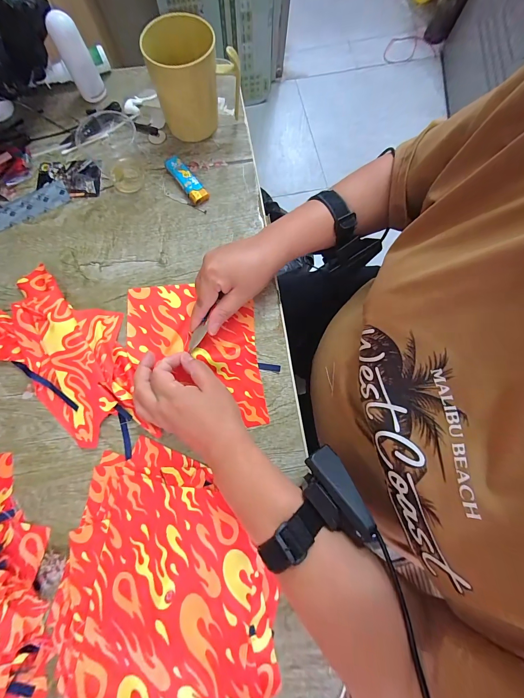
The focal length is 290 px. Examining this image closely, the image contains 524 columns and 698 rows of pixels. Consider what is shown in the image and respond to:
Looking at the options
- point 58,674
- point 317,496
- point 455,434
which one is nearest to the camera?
point 455,434

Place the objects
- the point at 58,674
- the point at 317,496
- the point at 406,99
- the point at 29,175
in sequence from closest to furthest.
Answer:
1. the point at 317,496
2. the point at 58,674
3. the point at 29,175
4. the point at 406,99

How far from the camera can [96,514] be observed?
31.5 centimetres

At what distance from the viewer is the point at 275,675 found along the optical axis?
314mm

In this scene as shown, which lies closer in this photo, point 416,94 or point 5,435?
point 5,435

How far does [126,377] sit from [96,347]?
0.047 meters

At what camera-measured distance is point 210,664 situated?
29.2cm

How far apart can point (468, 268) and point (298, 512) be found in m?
0.226

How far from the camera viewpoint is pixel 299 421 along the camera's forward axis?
1.125 feet

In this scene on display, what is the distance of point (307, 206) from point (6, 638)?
1.635 ft

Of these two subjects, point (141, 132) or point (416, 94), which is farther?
point (416, 94)

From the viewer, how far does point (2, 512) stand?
1.006 feet

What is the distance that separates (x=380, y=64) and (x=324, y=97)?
0.338 metres

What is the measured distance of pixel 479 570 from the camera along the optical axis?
0.188 m

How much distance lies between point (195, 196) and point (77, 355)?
243mm

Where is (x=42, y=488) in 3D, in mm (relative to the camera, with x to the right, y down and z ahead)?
(-235, 141, 317)

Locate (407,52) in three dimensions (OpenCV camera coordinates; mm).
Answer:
(702, -1456, 1267)

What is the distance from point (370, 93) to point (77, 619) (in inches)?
73.11

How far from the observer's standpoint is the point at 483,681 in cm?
18.6

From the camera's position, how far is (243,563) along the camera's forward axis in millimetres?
319

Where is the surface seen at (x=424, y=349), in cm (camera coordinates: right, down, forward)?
(11.4, -0.4, 22.0)

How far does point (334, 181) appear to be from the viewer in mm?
1206
